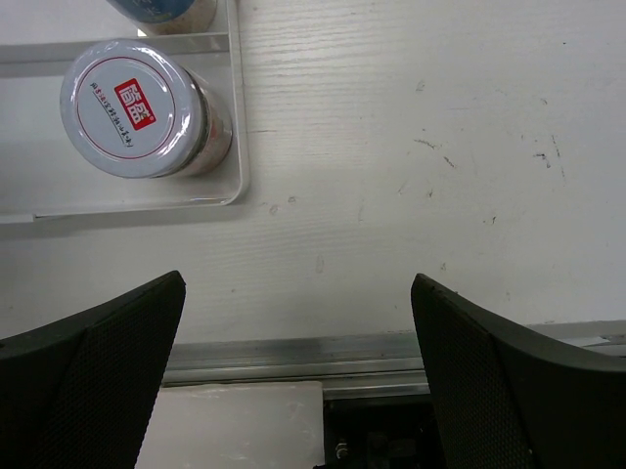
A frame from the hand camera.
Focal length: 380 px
> what's the forward distance to the white tray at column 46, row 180 from the fingertips along the gripper's pointing direction
1) 12.0 centimeters
2) 6.2 centimeters
1) 12.0 centimeters
> What's the distance from the claw tips to the squat red-marked jar?
1) 16.7 centimeters
2) 10.4 centimeters
2) 10.4 centimeters
> In the left-right direction, how far is the white tray from the fingers?
1) right: 18.4 centimeters
2) left: 18.4 centimeters
2) left: 18.4 centimeters
